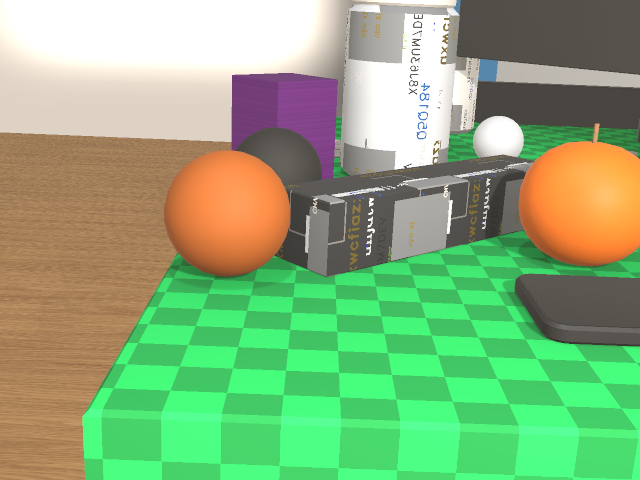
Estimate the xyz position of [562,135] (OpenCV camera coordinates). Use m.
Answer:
(0.266, -0.115, 0.906)

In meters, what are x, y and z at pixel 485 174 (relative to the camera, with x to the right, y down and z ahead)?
(0.097, -0.038, 0.481)

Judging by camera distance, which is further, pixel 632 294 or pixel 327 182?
pixel 327 182

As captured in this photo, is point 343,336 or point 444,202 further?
point 444,202

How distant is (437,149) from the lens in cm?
62.7

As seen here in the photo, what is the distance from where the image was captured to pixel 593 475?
275 millimetres

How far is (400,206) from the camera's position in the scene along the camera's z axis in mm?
431

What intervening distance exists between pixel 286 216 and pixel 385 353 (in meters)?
0.097

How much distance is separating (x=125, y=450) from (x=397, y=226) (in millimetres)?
207

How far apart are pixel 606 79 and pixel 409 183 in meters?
4.466

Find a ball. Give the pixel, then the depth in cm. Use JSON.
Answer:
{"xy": [227, 213], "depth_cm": 37.1}

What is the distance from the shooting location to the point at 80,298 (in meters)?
2.345

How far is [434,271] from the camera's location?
0.426 m

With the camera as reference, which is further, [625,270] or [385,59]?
[385,59]

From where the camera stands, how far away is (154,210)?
10.909ft

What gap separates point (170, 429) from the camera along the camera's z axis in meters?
0.271

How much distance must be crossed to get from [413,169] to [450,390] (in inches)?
8.44

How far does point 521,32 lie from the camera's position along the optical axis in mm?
755
